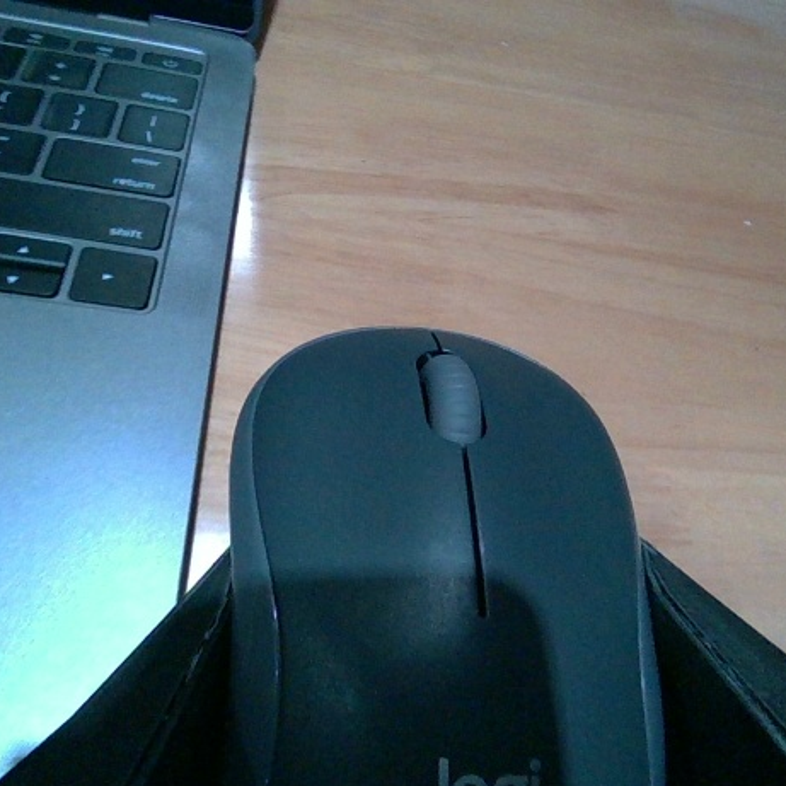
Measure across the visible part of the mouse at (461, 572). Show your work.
True size ~ 5.4 cm
Edges: (232, 572), (641, 572)
Apparent size = 641 - 232 = 409 px
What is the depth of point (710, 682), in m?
0.076
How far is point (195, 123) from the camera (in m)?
0.199
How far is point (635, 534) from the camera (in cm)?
9.4
